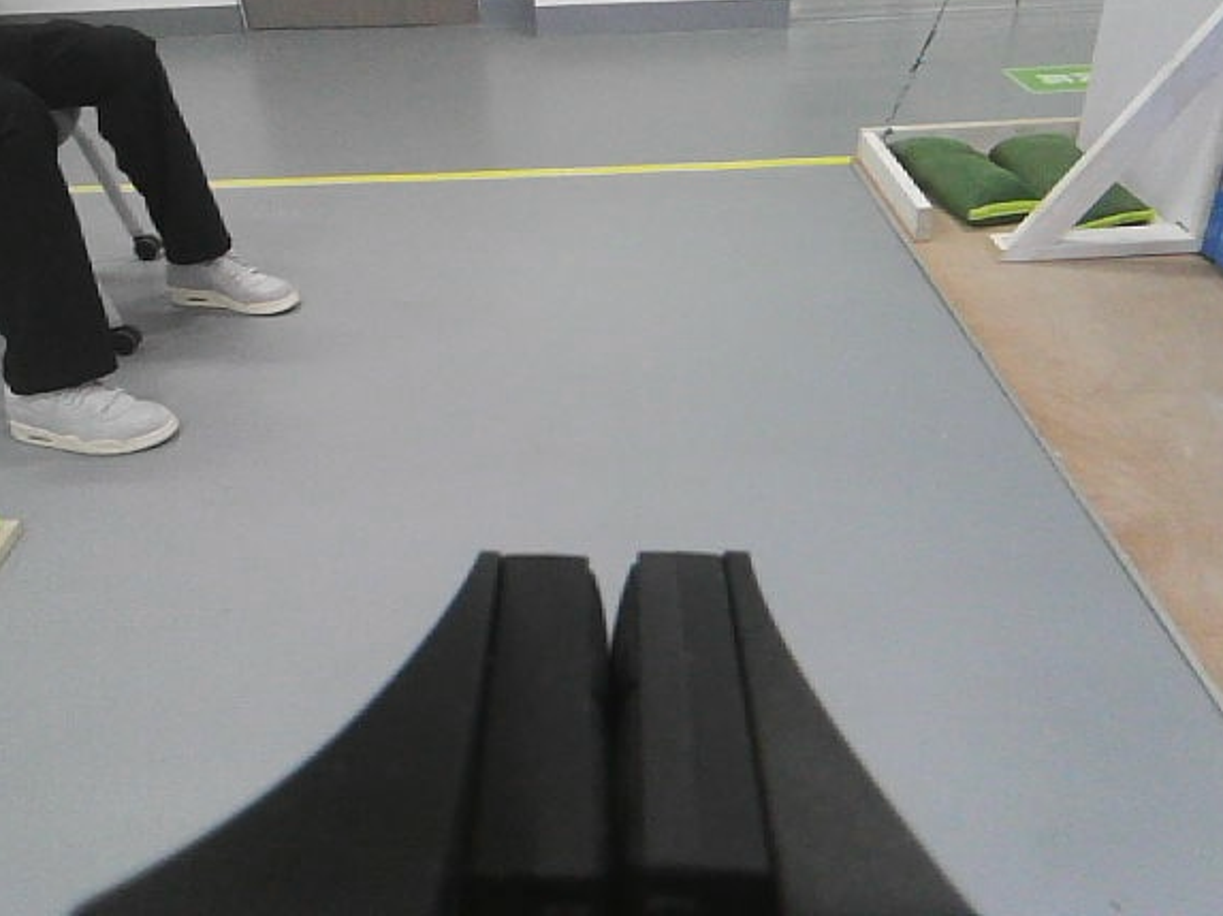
When the white shoe seen at 84,419 is spotted before the white wooden frame brace seen at 1049,238 during a straight side-to-side glance across the photo, toward which side, left or right, is the glance moving? -> right
Would a person facing the camera see the white wooden frame brace seen at 1049,238 to the right of the white shoe seen at 84,419? -> no
If you pan a magnifier downward starting at the photo's top edge, which of the white shoe seen at 84,419 or the white wooden frame brace seen at 1049,238 does it pass over first? -> the white wooden frame brace
